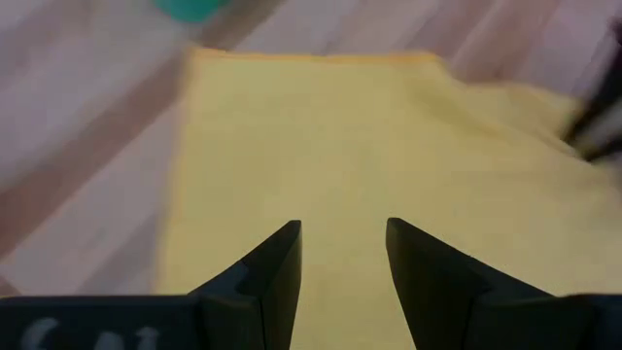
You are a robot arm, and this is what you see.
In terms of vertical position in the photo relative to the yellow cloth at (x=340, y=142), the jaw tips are further down.
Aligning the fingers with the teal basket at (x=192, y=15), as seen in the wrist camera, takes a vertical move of 0.09 metres up.
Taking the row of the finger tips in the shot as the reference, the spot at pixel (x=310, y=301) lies below it.
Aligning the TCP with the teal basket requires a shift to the left.
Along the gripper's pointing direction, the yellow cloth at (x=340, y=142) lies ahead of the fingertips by 0.11 metres.
